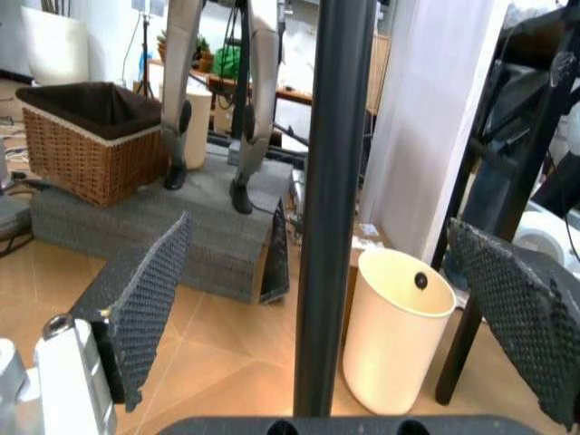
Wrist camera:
The table leg at 331,182 has a depth from the camera of 25 centimeters.
In this photo, of the surface at 133,155 and the surface at 536,142, the one closer to the camera is the surface at 536,142.
The z-distance from the camera to the surface at 370,278 is 77 centimeters.
The camera is separated from the surface at 177,123 by 99 centimeters.
The camera depth at the surface at 372,120 is 218 centimeters.
